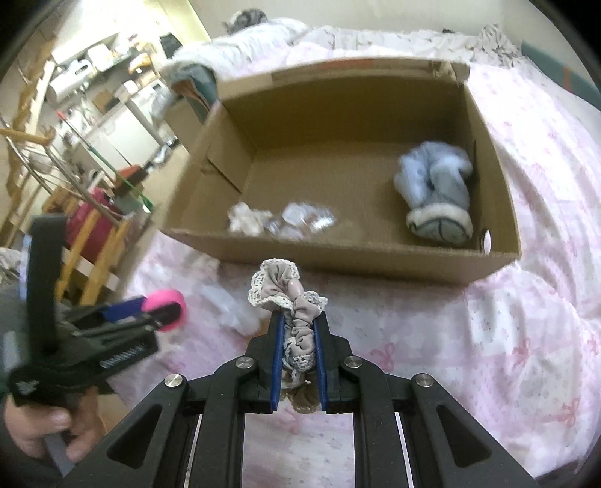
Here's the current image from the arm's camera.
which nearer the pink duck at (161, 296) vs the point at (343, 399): the point at (343, 399)
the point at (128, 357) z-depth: 10.5 centimetres
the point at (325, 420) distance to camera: 15.0 centimetres
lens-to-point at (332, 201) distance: 24.9 centimetres
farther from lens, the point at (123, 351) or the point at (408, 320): the point at (408, 320)
